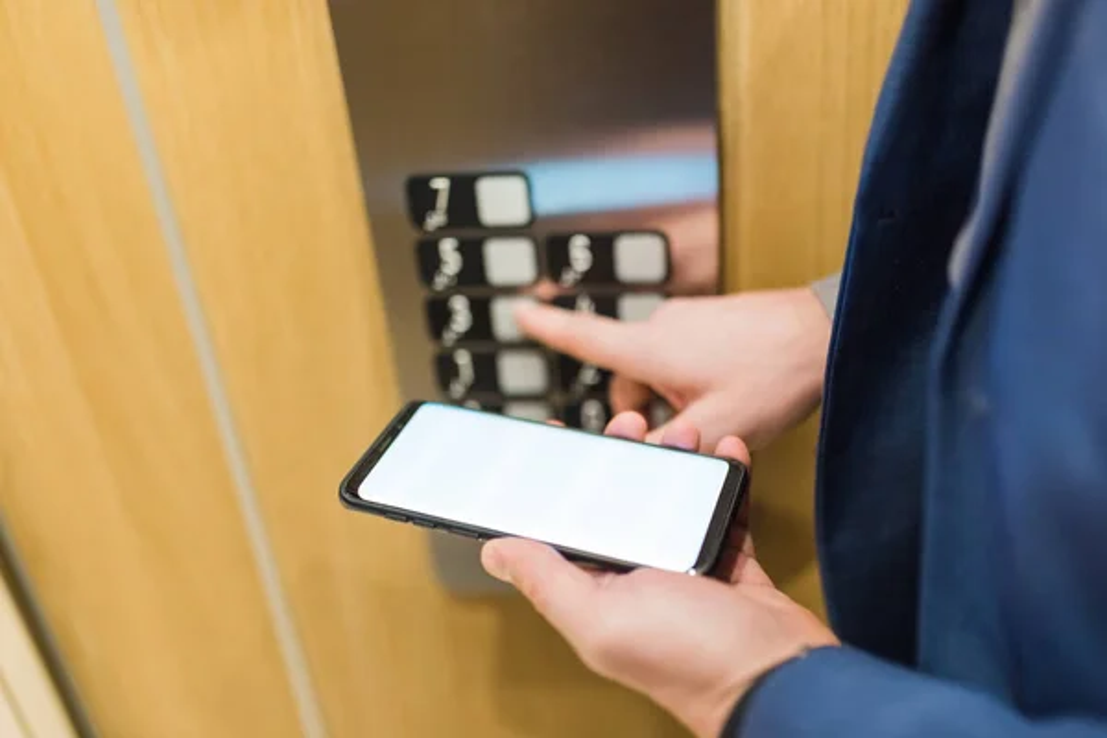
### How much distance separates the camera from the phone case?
560 millimetres

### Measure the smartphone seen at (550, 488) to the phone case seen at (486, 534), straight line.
33 millimetres

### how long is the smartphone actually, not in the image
144 millimetres

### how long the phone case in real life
144 millimetres

